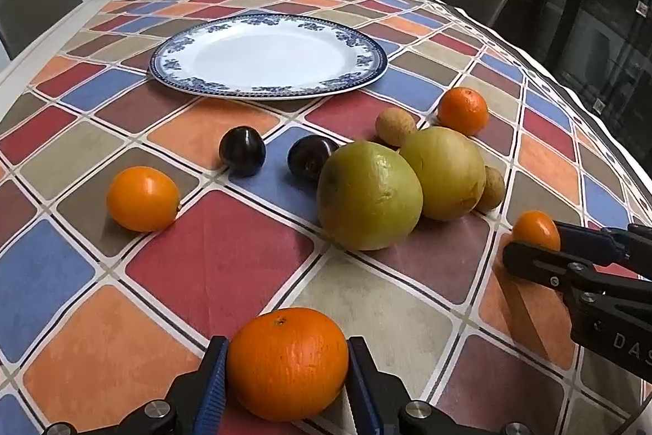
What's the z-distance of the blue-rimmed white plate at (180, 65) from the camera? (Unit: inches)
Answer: The camera is 10.0 in from the blue-rimmed white plate at (180, 65).
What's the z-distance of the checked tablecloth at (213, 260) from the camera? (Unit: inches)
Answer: The camera is 6.1 in from the checked tablecloth at (213, 260).
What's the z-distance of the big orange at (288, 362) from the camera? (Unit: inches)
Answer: The camera is 3.6 in from the big orange at (288, 362).
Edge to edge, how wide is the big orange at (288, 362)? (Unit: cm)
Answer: I'd put it at 3.8 cm.
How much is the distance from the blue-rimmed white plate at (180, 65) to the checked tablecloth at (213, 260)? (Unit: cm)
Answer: Around 20.5 cm, point to point.
